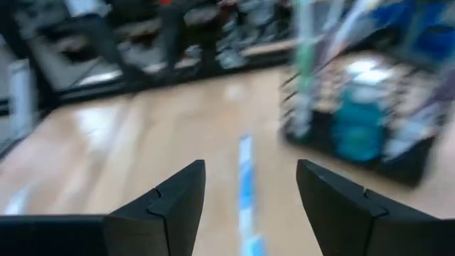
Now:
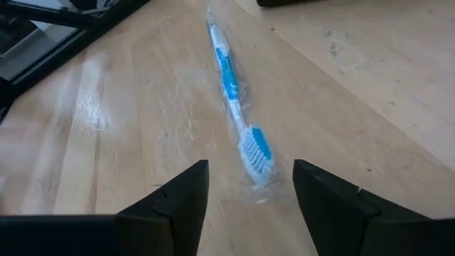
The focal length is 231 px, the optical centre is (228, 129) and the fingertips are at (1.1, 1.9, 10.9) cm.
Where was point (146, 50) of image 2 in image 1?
[187, 127]
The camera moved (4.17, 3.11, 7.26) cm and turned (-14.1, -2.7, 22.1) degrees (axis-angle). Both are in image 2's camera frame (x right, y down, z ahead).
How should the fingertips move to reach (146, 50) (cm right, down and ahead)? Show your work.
Same point in image 1: (187, 127)
Lens distortion: small
Corrected for the turn = (187, 127) rotated by (14.1, 2.7, -22.1) degrees = (188, 85)
Parallax in x = 188 - 146 = 42 px
Pixels from centre = 188 - 228 = -40 px
Depth = (focal length × move right - pixels from centre × move ahead) / parallax = (231 × 4.17 - (-40) × 7.26) / 42 = (963.27 - (-290.4)) / 42 = 1253.67 / 42 = 29.8 cm
Right of the camera ≈ -10.7 cm
Down from the camera ≈ -10.3 cm
From the fingertips = (right, down, depth) - fingertips = (-10.7, -10.3, 29.8) - (1.1, 1.9, 10.9) = (-11.8, -12.2, 18.9) cm
Would the fingertips close on that exact spot? no
